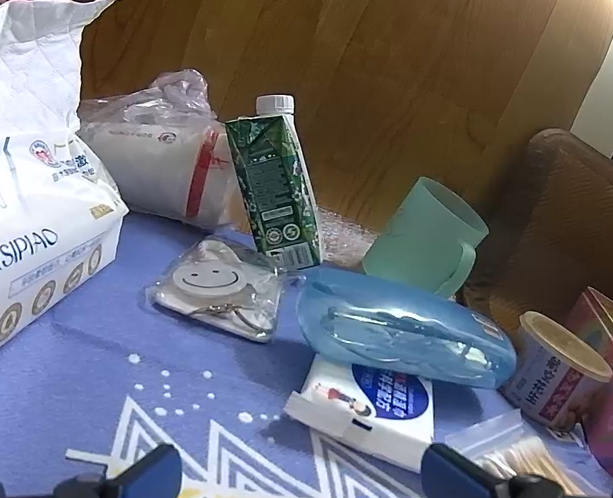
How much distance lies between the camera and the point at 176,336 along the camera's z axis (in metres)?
0.232

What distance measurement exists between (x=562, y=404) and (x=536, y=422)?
0.076ft

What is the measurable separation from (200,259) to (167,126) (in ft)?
0.434

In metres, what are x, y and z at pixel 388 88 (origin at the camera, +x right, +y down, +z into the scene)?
(0.081, -0.163, 0.463)

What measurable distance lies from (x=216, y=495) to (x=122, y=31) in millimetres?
431

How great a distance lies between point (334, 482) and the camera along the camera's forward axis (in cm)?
17.8

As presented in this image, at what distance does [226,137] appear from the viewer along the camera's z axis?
0.375 meters

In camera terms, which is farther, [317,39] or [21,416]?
[317,39]

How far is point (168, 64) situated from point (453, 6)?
11.25 inches

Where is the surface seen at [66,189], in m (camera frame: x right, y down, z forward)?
(-0.112, -0.032, 0.209)

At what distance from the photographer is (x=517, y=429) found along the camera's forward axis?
0.237 metres

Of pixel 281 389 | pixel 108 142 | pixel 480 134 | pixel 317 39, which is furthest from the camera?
pixel 480 134

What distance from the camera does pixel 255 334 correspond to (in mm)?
255

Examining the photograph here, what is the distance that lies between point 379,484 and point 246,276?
15.3 cm

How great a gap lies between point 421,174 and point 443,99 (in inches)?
3.30

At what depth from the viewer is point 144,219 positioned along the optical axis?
36.0 cm

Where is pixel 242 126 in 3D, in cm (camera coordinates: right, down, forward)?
(-4.6, -9.1, 34.4)

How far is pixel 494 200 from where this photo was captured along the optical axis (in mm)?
507

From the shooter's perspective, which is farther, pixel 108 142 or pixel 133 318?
pixel 108 142

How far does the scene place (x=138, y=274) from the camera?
0.901ft

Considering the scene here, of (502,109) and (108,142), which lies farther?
(502,109)

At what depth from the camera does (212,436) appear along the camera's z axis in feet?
0.584

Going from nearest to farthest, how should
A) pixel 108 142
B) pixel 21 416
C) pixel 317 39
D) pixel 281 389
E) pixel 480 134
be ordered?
pixel 21 416
pixel 281 389
pixel 108 142
pixel 317 39
pixel 480 134
